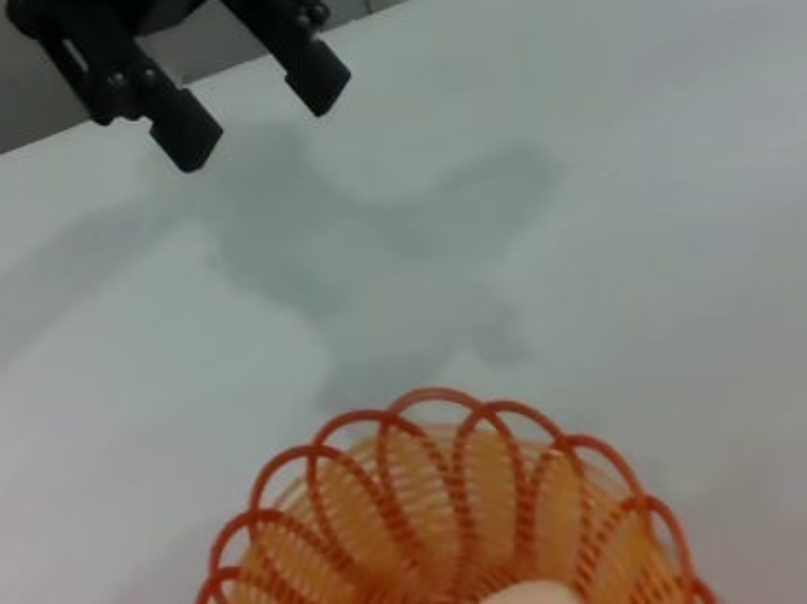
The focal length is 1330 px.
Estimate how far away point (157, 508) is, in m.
0.51
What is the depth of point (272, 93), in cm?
78.5
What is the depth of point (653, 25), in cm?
75.3
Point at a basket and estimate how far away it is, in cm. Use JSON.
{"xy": [402, 521], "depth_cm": 42.6}
